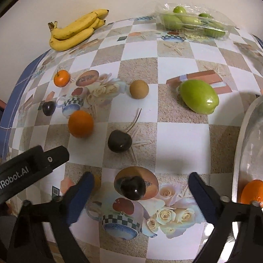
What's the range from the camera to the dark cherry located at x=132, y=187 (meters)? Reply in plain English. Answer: It's roughly 0.119 metres from the lens.
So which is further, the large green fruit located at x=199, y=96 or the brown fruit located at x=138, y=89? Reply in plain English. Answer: The brown fruit is farther.
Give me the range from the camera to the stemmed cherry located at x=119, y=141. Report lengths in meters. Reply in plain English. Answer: 0.135 metres or so.
